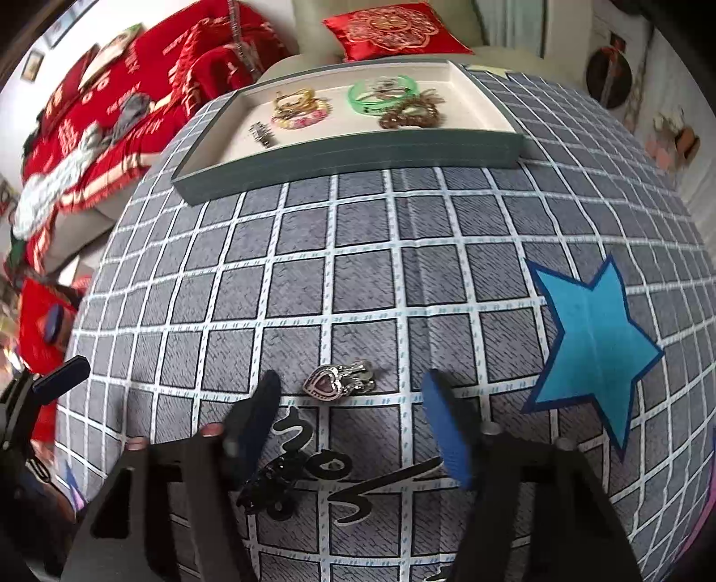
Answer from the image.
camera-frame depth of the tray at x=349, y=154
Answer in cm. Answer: 17.4 centimetres
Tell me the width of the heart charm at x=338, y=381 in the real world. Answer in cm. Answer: 1.6 centimetres
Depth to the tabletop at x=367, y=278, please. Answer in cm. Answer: 15.1 centimetres
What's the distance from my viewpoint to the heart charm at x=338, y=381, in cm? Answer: 12.8 centimetres
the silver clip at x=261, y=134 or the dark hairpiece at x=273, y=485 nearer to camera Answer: the dark hairpiece
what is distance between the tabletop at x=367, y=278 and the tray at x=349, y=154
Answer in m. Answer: 0.095 metres
